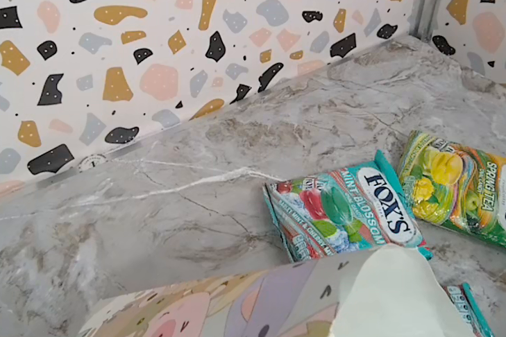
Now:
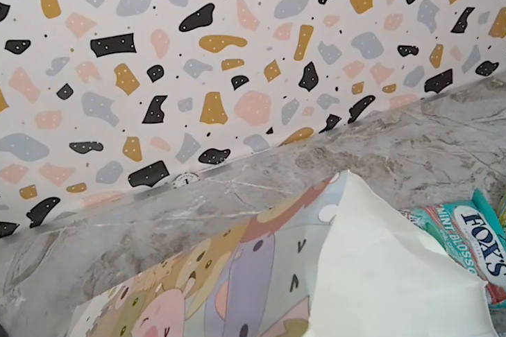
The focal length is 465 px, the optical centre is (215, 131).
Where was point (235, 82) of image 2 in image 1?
[138, 55]
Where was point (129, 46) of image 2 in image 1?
[13, 21]
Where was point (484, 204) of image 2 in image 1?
[385, 164]
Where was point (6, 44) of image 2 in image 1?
out of view
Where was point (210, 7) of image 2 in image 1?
out of view
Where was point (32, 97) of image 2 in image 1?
out of view
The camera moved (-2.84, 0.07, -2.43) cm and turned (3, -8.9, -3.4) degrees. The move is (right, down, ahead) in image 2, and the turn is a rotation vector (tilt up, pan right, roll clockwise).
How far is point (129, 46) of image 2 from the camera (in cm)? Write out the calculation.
In image 1: (13, 21)
Lens distortion: small, but non-square pixels can throw off triangulation
Estimated depth ≈ 56.7 cm
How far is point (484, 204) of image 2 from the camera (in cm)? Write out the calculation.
In image 1: (385, 164)
Lens distortion: small, but non-square pixels can throw off triangulation
Estimated depth ≈ 52.2 cm
